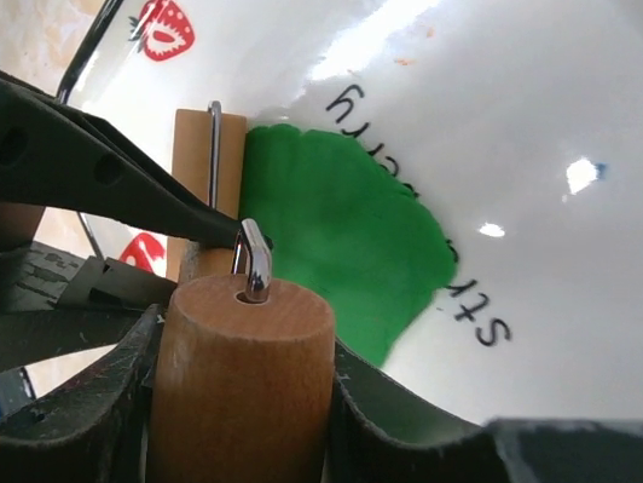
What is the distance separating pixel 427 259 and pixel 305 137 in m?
0.069

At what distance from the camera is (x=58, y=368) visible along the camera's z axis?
35.2 centimetres

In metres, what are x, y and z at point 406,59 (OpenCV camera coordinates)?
(0.030, -0.064, 0.190)

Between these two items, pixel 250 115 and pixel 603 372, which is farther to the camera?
pixel 250 115

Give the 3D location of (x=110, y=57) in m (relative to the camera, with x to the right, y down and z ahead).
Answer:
(-0.116, -0.102, 0.276)

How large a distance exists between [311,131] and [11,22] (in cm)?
27.0

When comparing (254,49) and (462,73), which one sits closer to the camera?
(462,73)

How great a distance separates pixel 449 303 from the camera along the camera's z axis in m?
0.191

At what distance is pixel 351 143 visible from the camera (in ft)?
0.668

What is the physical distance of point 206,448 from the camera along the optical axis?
0.254 ft

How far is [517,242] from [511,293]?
0.017 metres

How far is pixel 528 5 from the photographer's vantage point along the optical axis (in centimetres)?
16.8

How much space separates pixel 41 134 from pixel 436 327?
0.146 m

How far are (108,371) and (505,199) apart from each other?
13.6 centimetres

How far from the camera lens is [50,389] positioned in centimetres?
36.2

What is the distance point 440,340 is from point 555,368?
3.7 cm

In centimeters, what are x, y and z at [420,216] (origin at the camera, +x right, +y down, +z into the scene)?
(3.4, -0.9, 19.2)

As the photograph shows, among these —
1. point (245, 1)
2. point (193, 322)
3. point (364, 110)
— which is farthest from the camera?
point (245, 1)

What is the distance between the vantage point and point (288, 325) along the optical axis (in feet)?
0.279

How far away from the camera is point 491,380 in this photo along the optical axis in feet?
0.611

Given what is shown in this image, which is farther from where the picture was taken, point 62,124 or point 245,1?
point 245,1

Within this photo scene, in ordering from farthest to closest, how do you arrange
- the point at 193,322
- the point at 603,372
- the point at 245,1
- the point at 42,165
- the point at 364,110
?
1. the point at 245,1
2. the point at 364,110
3. the point at 603,372
4. the point at 42,165
5. the point at 193,322

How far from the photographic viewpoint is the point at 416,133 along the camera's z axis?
19.1 centimetres
